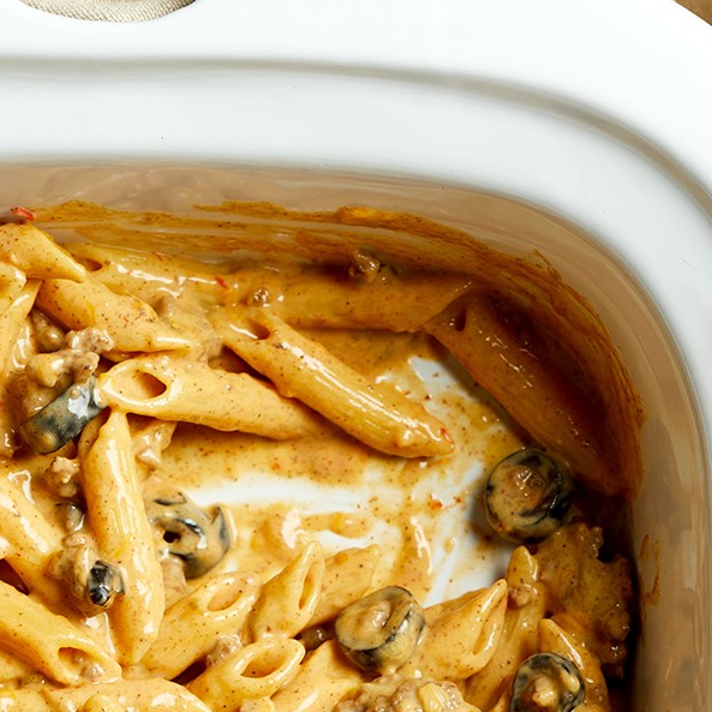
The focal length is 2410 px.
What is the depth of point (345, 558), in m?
0.421
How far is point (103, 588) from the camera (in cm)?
39.0
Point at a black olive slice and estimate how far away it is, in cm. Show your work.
Location: (527, 496)
Opposite edges: (502, 538), (551, 454)
Span in the image = √((551 - 502)² + (538 - 454)²) = 97 px
Real span ≈ 1.7 cm
Distance = focal length × real span / span in the image = 2410 × 1.7 / 97 = 42.2 cm
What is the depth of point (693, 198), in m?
0.380
